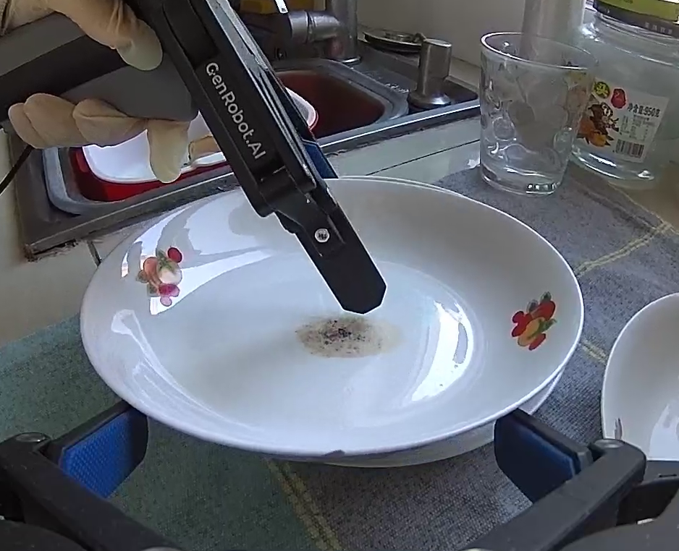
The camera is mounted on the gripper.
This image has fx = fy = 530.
Of the two, the spot at pixel (x=36, y=308) and the spot at pixel (x=614, y=421), the one nearest the camera is the spot at pixel (x=614, y=421).
The front-to-back separation from the spot at pixel (x=649, y=489) back to the spot at pixel (x=215, y=513) is 4.0 inches.
The spot at pixel (x=36, y=308) lies at a distance from the spot at pixel (x=649, y=489) of about 11.6 inches.
The spot at pixel (x=128, y=196) lies at a distance from the spot at pixel (x=485, y=465) of about 12.3 inches.
